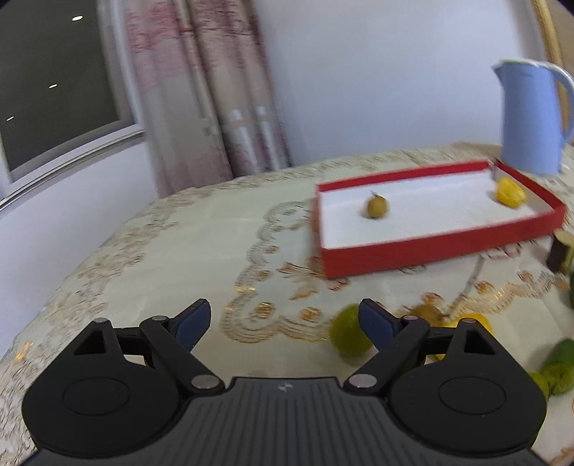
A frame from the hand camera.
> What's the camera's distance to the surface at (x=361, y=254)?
roughly 23.4 cm
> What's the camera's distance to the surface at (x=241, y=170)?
roughly 95.2 cm
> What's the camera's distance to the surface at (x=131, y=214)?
roughly 86.0 cm
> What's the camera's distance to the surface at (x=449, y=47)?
roughly 71.8 cm
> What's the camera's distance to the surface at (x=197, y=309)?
roughly 12.0 cm
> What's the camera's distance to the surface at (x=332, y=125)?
roughly 118.3 cm
